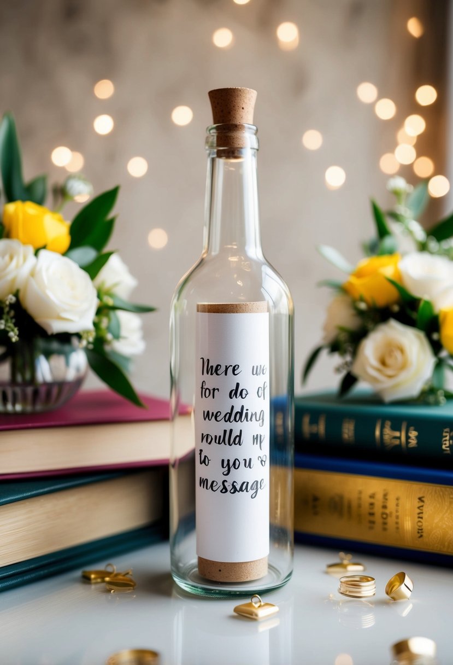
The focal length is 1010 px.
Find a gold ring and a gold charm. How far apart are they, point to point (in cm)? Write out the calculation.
Gold ring: at (415, 647), depth ~ 51.3 cm
Gold charm: at (256, 608), depth ~ 55.7 cm
Difference across the image ~ 8.0 cm
Depth difference = 55.7 - 51.3 = 4.4 cm
Total distance = sqrt(difference across the image**2 + depth difference**2) = sqrt(8.0**2 + 4.4**2) = 9.1 cm
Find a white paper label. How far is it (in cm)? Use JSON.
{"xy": [233, 436], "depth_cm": 58.7}
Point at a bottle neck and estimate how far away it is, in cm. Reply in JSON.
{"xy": [233, 194], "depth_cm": 61.0}
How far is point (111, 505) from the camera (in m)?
0.662
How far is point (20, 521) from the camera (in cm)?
60.4
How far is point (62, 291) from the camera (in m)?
0.645
